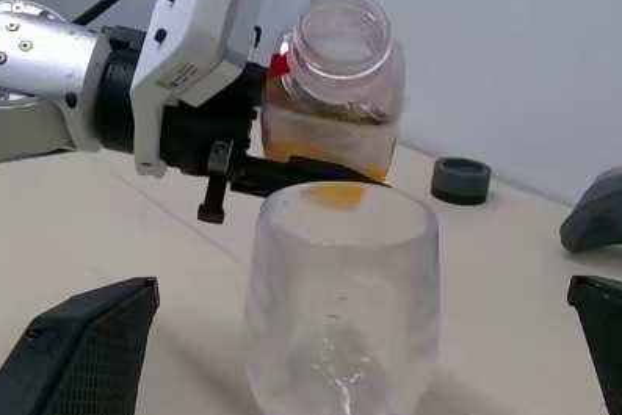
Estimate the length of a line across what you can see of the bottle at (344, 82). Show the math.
True size ≈ 5.6 cm
Edge pixels: (271, 67), (403, 94)
Size in pixels = √((403 - 271)² + (94 - 67)²) = 135 px
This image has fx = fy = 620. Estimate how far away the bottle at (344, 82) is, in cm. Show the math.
Depth = focal length · true size / size in pixels = 620 · 5.6 / 135 = 25.7 cm
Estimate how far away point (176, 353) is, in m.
0.395
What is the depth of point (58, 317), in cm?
7.7
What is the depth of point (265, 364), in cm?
21.9
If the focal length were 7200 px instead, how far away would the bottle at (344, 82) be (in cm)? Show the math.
Depth = focal length · true size / size in pixels = 7200 · 5.6 / 135 = 298.7 cm
